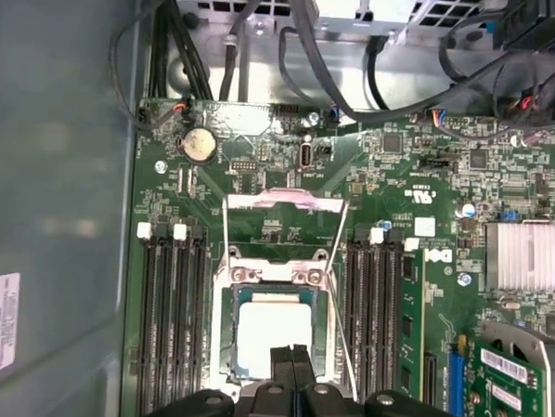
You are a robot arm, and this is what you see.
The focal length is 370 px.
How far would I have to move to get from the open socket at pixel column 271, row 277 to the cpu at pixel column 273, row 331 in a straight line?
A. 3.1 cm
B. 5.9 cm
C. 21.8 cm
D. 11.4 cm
A.
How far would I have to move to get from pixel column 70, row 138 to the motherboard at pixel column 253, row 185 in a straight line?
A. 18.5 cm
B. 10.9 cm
B.
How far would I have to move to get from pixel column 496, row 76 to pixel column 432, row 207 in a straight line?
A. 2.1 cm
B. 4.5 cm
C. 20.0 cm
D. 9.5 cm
D.
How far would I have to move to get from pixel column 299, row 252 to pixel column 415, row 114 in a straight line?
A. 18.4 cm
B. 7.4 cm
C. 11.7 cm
C.
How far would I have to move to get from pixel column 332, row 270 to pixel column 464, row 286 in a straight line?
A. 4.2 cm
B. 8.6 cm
B.
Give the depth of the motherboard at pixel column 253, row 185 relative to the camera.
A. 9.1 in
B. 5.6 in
A.
